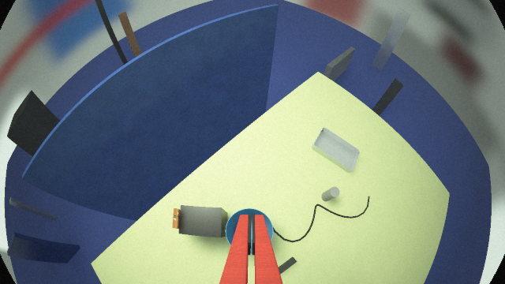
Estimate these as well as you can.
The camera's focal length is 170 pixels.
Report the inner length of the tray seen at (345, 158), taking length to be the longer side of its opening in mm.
150 millimetres.
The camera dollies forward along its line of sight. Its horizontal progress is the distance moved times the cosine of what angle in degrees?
61 degrees.
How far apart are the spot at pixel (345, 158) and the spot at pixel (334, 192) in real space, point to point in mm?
164 millimetres.
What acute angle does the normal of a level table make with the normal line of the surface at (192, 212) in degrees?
0 degrees.
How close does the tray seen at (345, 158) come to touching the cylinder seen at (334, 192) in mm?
96 millimetres.
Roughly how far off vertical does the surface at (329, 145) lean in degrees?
90 degrees.
